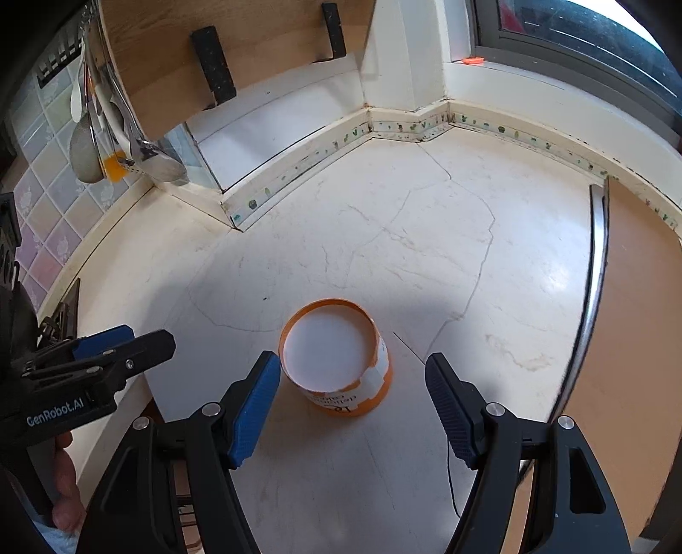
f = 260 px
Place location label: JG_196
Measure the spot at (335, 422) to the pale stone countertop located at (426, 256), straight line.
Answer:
~13.3 centimeters
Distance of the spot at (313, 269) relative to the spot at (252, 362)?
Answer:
~8.6 centimeters
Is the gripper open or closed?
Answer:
The gripper is open.
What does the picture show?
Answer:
A black and blue gripper reaches toward an orange and white round container on a pale, marbled kitchen countertop, with utensils hanging by a tiled wall and a window in the corner.
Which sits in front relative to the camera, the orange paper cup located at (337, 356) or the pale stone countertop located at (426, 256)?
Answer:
the orange paper cup
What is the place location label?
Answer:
The place location label is JG_196.
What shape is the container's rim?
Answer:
Round, like a circle.
